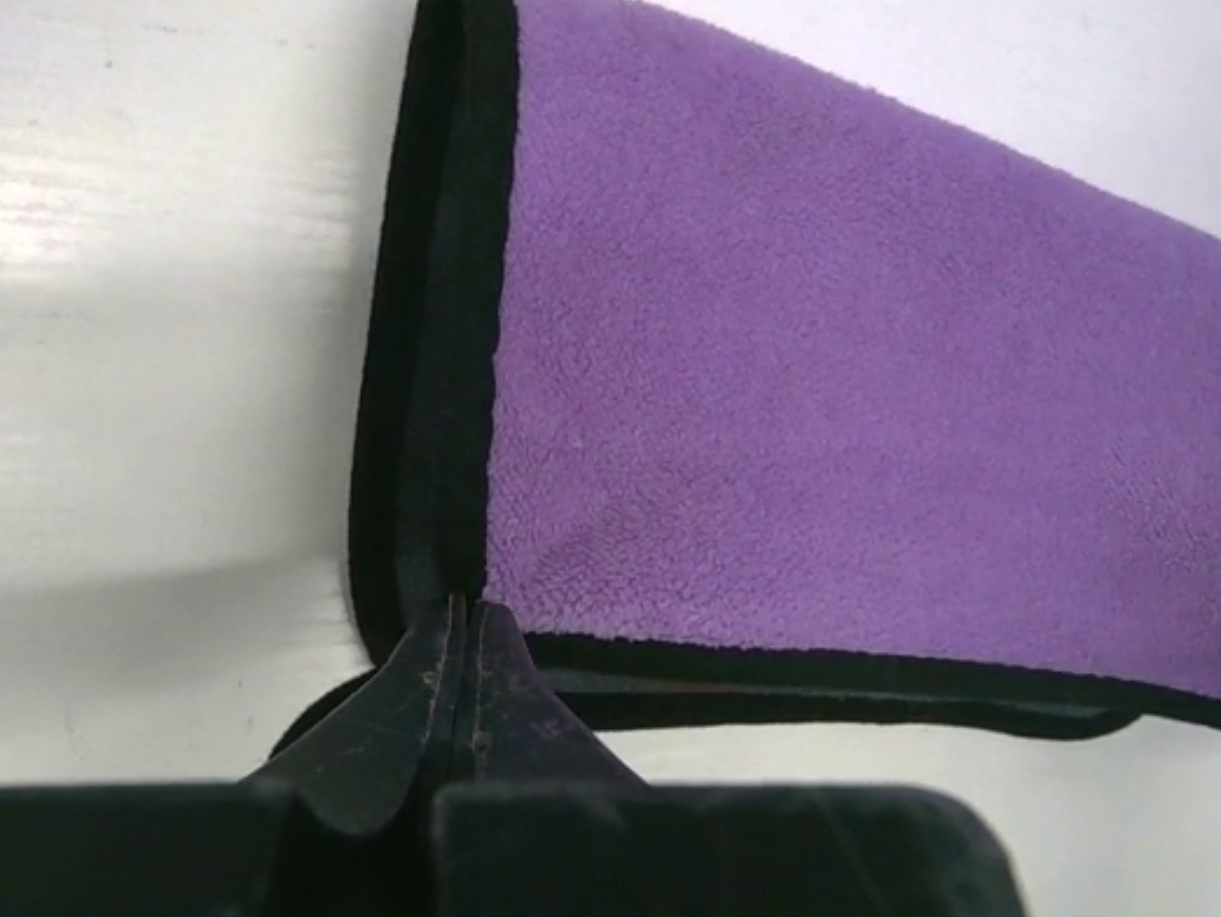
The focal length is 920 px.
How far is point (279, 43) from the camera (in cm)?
16.0
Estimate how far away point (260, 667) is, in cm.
18.2
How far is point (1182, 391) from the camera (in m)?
0.226
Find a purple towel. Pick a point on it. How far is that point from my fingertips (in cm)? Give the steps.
Where the fingertips would meet: pixel (471, 618), depth ≈ 14.9 cm
Purple towel: pixel (810, 405), depth ≈ 18.3 cm
Ahead = object depth - fingertip depth = 18.3 - 14.9 = 3.4 cm
Right of the fingertips ≈ 6.7 cm
Down from the fingertips ≈ -3.9 cm
Distance = √(ahead² + right² + down²) = √(3.4² + 6.7² + (-3.9)²) = 8.5 cm
